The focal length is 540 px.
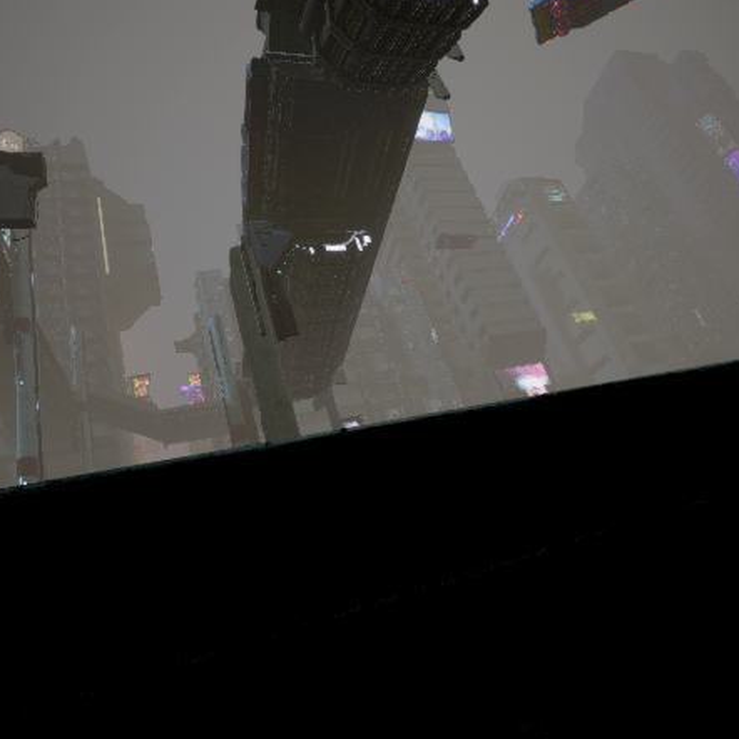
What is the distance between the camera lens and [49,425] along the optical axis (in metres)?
50.5

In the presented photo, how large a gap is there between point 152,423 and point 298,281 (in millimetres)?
33596

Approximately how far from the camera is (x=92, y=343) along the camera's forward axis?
61.3 meters

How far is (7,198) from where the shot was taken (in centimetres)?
1953

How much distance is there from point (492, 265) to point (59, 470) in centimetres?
5766

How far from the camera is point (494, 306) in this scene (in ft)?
235

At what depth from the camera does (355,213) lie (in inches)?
856

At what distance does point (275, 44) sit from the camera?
1658 centimetres

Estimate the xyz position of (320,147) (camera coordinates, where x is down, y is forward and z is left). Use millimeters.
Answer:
(-7405, 18797, 1571)

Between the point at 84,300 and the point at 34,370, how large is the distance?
35.2m

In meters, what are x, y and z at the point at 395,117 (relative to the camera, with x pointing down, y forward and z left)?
(-8.36, 18.59, -0.95)

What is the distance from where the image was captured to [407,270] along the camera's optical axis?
77.7m

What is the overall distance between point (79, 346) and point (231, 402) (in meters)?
24.5

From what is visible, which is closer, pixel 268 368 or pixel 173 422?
pixel 268 368

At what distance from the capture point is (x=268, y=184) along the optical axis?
65.3 feet

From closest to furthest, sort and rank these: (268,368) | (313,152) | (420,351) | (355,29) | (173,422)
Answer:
1. (355,29)
2. (268,368)
3. (313,152)
4. (173,422)
5. (420,351)

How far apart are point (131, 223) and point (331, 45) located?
69307 millimetres

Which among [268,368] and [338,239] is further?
[338,239]

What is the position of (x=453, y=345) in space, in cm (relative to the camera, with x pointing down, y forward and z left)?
(-327, 7414, -1198)

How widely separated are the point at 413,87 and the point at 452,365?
57326 mm

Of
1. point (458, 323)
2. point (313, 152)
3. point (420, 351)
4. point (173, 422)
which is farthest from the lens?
point (458, 323)

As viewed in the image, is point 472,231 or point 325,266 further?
point 472,231

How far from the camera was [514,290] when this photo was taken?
74155 mm
